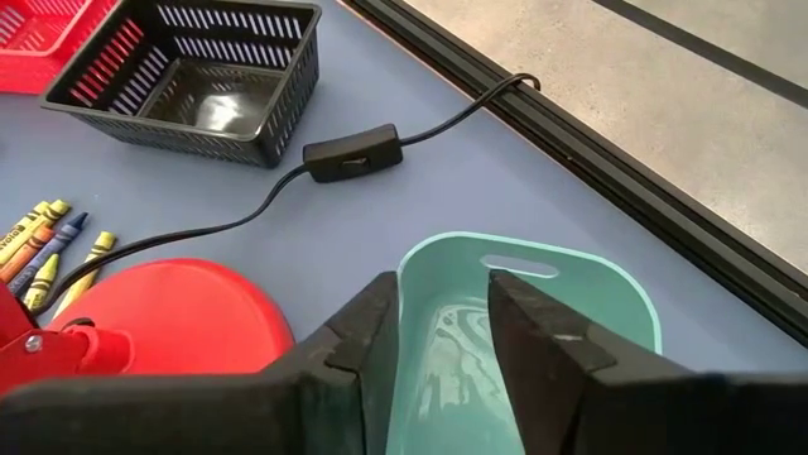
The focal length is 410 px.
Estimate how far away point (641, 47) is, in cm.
135.8
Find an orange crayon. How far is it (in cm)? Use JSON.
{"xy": [43, 234], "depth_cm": 26.7}
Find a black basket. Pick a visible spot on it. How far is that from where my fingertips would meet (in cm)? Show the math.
Where the fingertips would meet: at (445, 297), depth ~ 10.9 cm
Black basket: at (190, 77), depth ~ 32.7 cm
Ahead = object depth - fingertip depth = 32.7 - 10.9 = 21.8 cm
Right of the fingertips ~ -18.4 cm
Down from the fingertips ~ -13.9 cm
Distance = sqrt(ahead**2 + right**2 + down**2) = sqrt(21.8**2 + (-18.4)**2 + (-13.9)**2) = 31.7 cm
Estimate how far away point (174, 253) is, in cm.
26.0
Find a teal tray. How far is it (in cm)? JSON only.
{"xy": [452, 417], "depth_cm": 19.9}
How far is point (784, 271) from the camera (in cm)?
20.1
